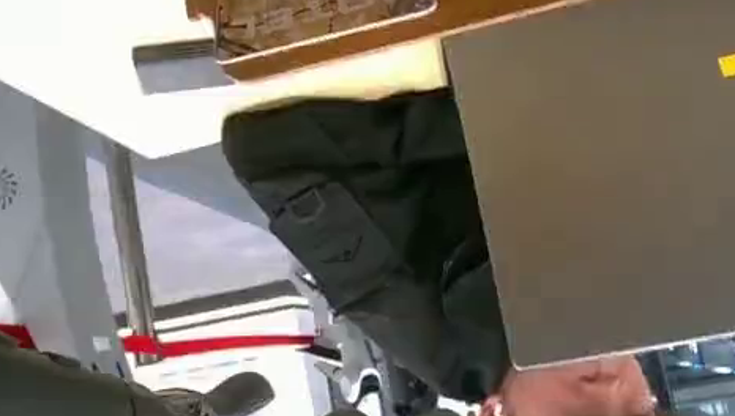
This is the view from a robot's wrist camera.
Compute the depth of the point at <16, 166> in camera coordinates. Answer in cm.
I'd estimate 132.1 centimetres.
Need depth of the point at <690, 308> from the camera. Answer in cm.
That's 34.3 centimetres.
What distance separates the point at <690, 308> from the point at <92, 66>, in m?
Looks like 0.406 metres.
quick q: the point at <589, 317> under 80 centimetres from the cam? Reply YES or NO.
YES
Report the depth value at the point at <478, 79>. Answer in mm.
I'd say 408 millimetres.
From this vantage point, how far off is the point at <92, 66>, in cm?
It's 47.7 centimetres away.
